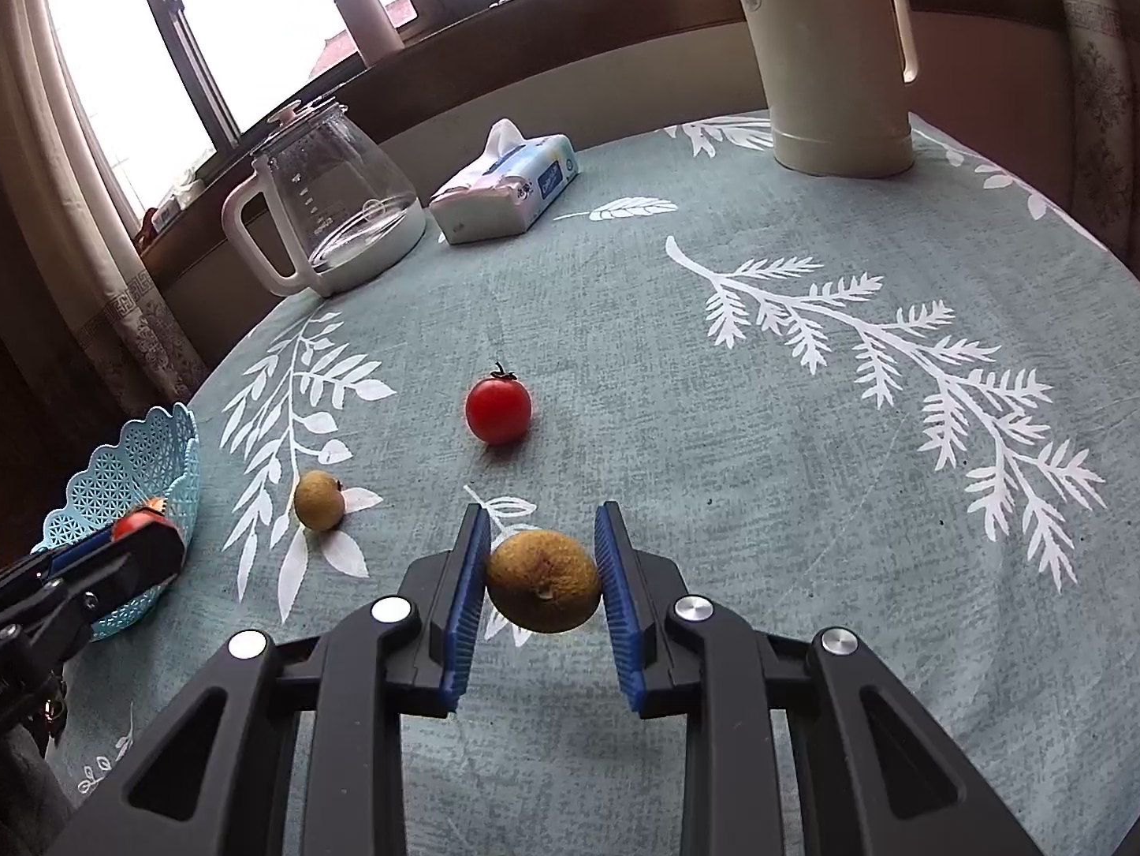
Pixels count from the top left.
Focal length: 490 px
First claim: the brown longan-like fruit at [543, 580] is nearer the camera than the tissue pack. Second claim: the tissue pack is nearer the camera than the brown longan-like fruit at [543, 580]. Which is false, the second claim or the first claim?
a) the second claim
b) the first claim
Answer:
a
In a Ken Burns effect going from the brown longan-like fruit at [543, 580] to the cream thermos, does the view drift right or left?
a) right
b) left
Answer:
a
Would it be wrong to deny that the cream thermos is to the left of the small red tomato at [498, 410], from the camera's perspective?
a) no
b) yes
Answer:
a
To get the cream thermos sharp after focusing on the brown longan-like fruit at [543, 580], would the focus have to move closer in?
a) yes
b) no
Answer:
b
